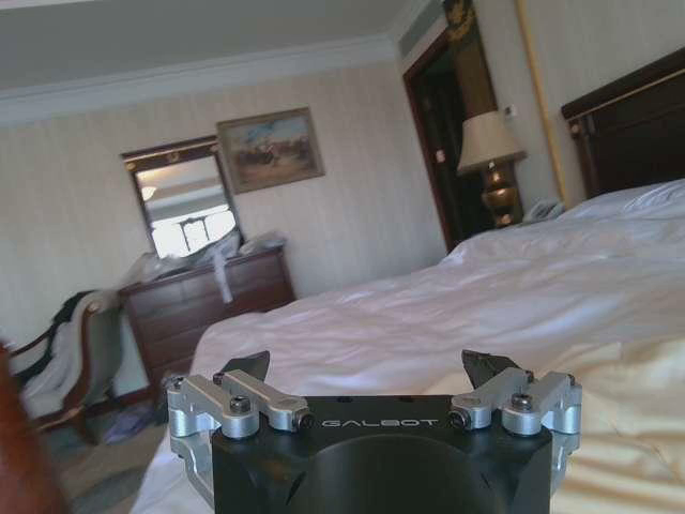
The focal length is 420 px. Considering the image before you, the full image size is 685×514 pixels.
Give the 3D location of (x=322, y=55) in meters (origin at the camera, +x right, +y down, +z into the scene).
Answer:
(-0.198, -1.854, 3.751)

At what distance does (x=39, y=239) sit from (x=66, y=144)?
756mm

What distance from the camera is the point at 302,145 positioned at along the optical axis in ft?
12.11

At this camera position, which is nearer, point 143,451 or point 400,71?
point 143,451

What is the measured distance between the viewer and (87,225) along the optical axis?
323.7 centimetres

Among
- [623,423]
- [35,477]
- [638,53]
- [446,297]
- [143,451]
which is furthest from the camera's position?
[143,451]

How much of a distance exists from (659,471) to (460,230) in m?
3.76

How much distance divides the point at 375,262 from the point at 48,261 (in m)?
2.62

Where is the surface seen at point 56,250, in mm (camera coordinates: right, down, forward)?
(-2195, -96, 3179)

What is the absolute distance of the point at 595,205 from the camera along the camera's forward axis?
1.84 meters

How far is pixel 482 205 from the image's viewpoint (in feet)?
12.58

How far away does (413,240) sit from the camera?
3969 millimetres

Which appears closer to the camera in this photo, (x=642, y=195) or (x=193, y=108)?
(x=642, y=195)

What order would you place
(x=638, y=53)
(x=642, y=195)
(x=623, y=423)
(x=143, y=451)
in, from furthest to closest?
(x=143, y=451)
(x=638, y=53)
(x=642, y=195)
(x=623, y=423)

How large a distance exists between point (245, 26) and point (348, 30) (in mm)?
954

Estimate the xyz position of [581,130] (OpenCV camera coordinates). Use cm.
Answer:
(124.8, -69.9, 220.7)

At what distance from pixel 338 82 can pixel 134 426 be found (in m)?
3.15

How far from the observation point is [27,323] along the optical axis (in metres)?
3.12

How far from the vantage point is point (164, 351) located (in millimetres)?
2936

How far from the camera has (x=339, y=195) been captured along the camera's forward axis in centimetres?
378.6

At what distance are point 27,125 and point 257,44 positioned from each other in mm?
1851

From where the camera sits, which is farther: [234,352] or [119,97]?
[119,97]

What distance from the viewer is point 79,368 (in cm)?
256.4
